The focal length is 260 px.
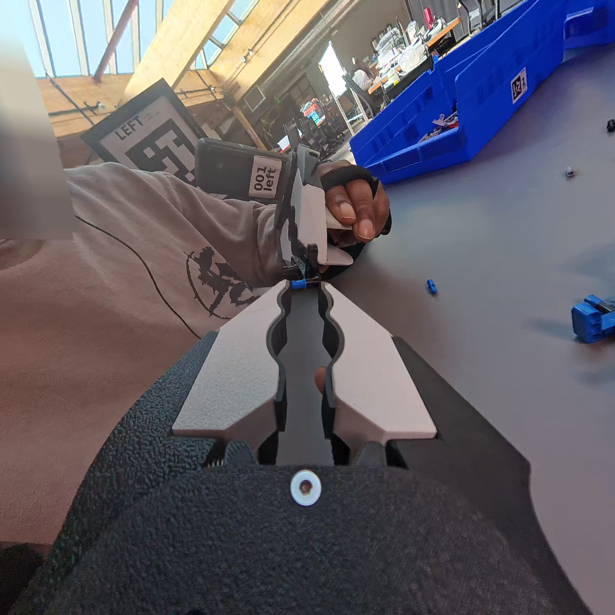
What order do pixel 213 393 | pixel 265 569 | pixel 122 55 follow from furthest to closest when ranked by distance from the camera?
pixel 122 55
pixel 213 393
pixel 265 569

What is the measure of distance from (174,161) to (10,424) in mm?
706

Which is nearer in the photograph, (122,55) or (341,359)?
(341,359)

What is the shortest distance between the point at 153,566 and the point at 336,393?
4.8cm

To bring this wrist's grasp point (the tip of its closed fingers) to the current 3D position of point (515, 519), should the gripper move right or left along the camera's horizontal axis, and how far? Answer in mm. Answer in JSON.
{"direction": "right", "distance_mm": 39}

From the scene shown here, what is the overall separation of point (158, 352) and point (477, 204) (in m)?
0.369

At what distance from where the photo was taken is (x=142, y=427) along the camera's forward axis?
0.209 feet

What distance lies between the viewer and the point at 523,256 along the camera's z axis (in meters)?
0.199

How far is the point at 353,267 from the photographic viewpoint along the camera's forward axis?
35.1cm

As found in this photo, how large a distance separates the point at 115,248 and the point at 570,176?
44.6 centimetres

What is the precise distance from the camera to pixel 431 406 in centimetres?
6.9

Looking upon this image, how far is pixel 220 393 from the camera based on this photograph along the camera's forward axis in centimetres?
7.2

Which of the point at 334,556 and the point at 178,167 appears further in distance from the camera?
the point at 178,167

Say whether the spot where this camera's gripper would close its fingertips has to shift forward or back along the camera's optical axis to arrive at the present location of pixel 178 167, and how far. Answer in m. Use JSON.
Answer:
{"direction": "forward", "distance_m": 0.537}

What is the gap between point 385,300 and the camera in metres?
0.259

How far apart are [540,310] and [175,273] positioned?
1.150 ft

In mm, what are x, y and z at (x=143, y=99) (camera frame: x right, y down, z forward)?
(-397, -504, 624)

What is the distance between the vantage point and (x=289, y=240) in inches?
8.07

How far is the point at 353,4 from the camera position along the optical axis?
4.655 m

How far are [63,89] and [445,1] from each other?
6289 mm

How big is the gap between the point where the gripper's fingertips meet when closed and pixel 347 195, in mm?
86

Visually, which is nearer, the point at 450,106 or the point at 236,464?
the point at 236,464

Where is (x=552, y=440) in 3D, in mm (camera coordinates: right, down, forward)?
(113, 61, 119)

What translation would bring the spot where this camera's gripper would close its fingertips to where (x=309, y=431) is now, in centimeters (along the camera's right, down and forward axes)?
(0.1, 11.2, 5.1)

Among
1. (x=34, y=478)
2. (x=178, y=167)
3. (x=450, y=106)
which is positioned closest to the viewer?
(x=34, y=478)

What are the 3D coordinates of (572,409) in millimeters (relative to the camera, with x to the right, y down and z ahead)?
(125, 48, 122)

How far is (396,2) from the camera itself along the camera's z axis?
4.408 m
